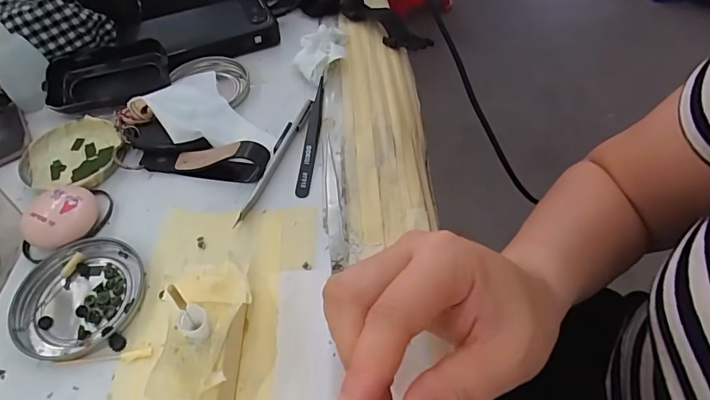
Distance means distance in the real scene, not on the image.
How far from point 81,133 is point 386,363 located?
0.34 metres

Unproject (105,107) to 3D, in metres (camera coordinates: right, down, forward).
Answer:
(-0.226, -0.084, 0.373)

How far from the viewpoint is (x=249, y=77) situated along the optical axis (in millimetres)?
403

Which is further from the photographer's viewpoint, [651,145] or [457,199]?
[457,199]

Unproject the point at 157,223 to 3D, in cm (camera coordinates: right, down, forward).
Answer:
(-14.3, 1.7, 30.6)

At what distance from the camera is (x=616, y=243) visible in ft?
1.06

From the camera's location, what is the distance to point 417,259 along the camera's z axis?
0.19 metres

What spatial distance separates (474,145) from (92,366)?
1313 millimetres

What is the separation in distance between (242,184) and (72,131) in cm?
17.0

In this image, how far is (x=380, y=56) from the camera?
1.372 feet

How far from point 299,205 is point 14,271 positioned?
0.20 metres

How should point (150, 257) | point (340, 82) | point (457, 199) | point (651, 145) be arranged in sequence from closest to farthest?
point (150, 257)
point (651, 145)
point (340, 82)
point (457, 199)

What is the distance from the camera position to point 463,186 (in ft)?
4.43

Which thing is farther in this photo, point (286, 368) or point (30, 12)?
point (30, 12)

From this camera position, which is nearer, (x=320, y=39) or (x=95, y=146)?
(x=95, y=146)

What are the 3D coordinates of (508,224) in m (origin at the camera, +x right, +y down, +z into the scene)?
(0.424, 0.065, 1.260)

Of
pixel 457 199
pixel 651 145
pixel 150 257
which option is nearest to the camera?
pixel 150 257

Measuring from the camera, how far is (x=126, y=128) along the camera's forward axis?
33.5 cm

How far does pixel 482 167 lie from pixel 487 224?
19.9 cm

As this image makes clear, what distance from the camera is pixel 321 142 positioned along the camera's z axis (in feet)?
1.15

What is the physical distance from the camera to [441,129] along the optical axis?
4.712 feet

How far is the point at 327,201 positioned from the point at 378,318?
0.492 feet

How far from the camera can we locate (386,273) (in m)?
0.19
